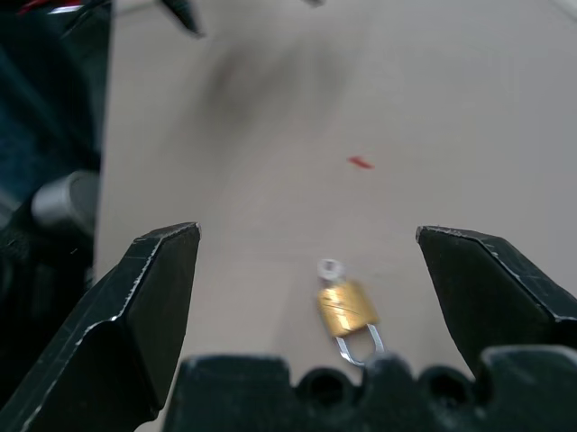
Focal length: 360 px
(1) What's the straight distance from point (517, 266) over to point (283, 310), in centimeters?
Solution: 12.9 cm
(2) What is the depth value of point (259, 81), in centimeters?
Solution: 27.0 cm
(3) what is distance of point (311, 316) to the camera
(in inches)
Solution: 7.1 in
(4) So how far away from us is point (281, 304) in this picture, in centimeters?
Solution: 18.3 cm
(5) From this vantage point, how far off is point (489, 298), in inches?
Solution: 2.8 in
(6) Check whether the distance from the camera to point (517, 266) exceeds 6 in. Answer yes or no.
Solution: no
